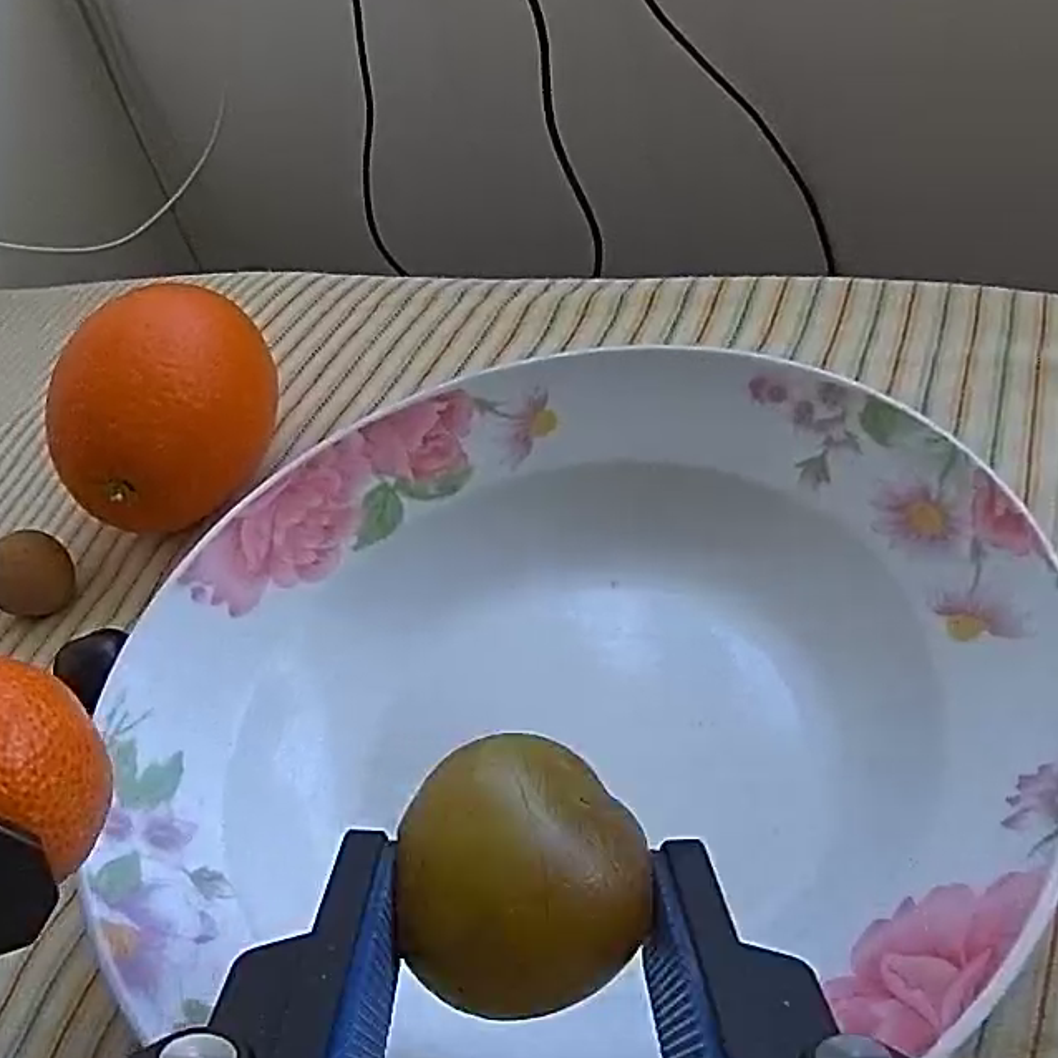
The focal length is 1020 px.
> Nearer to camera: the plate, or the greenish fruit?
The greenish fruit.
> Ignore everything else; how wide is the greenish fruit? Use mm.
Approx. 30 mm.
